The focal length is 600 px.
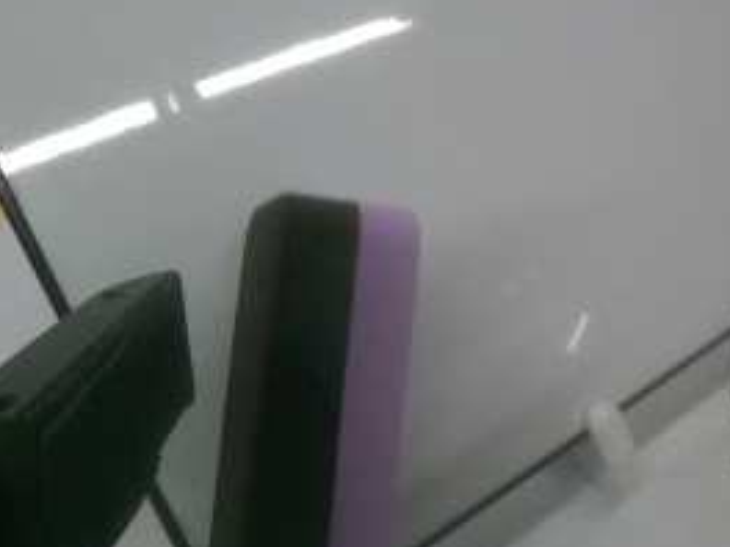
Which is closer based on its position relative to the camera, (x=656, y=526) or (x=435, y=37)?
(x=435, y=37)

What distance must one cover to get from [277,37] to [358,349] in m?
0.10

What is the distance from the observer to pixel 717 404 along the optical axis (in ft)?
0.72

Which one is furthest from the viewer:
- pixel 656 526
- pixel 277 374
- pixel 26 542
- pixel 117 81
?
pixel 656 526

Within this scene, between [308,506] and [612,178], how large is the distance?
0.15 m

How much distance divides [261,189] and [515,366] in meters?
0.09

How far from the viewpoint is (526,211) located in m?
0.18

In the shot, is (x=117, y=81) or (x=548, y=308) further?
(x=548, y=308)

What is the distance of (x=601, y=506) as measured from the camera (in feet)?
0.66

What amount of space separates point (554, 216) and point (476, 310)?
40mm

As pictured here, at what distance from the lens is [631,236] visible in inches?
7.65

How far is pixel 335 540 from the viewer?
9.6 centimetres

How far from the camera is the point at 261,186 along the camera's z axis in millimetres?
156

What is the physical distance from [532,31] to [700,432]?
0.15 meters

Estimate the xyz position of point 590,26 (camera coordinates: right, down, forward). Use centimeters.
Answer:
(7.4, -8.1, 19.0)

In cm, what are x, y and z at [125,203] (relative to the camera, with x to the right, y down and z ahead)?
(-5.7, -1.7, 14.6)

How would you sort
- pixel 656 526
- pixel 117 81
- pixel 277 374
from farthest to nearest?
pixel 656 526, pixel 117 81, pixel 277 374

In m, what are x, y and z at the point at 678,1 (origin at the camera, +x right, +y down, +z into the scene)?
(0.112, -0.097, 0.203)

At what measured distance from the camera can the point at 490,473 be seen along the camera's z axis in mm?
178

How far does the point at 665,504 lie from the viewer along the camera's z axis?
0.649ft

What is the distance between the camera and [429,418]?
0.17 meters

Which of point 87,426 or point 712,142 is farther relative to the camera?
point 712,142

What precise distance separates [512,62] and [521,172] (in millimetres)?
34
